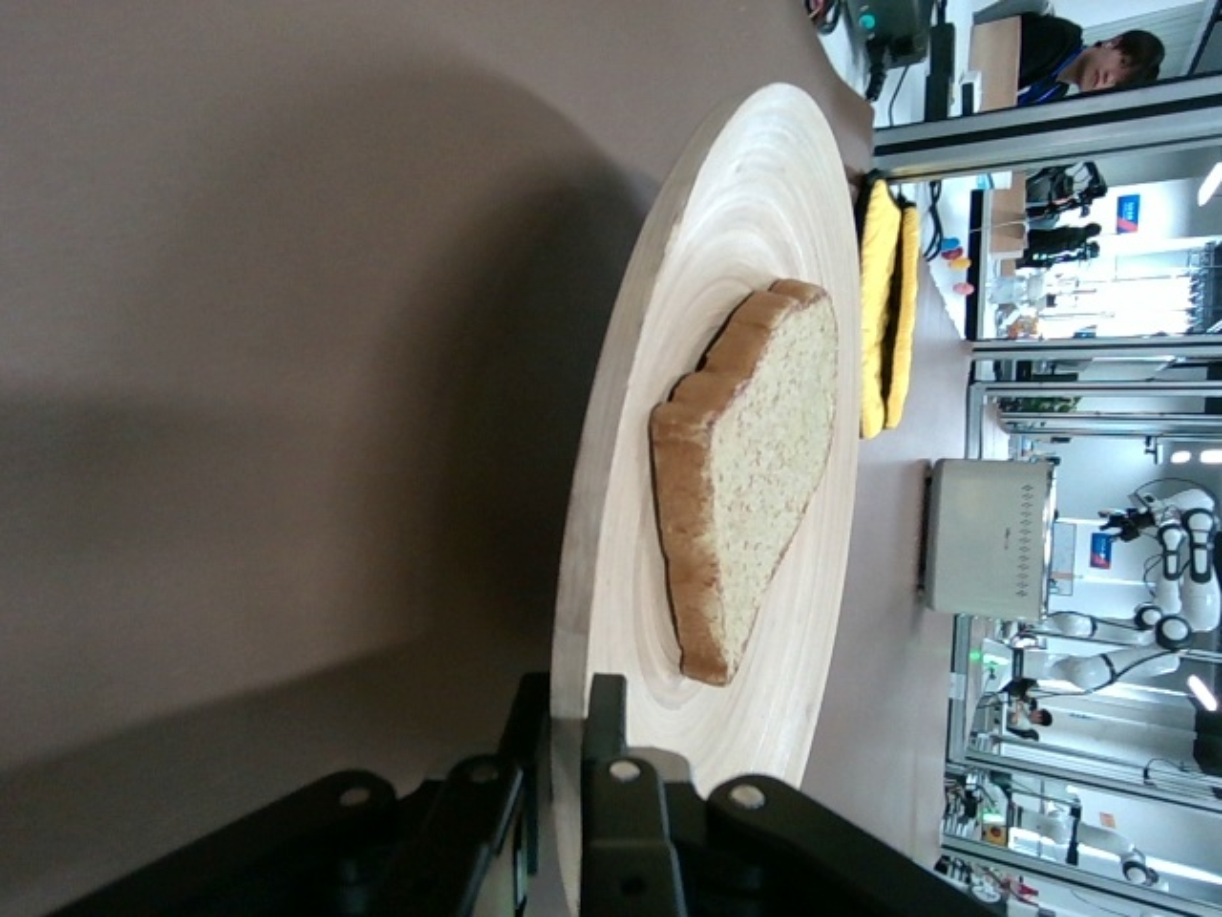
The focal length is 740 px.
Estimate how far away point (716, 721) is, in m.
0.31
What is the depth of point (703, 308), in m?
0.25
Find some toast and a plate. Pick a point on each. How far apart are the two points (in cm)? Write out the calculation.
Toast: at (753, 480), depth ≈ 26.6 cm
Plate: at (764, 230), depth ≈ 28.3 cm
Difference across the image ≈ 9.6 cm
Depth difference = 28.3 - 26.6 = 1.7 cm
Straight-line distance = √(difference across the image² + depth difference²) = √(9.6² + 1.7²) = 9.7 cm
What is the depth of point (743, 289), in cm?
28.4
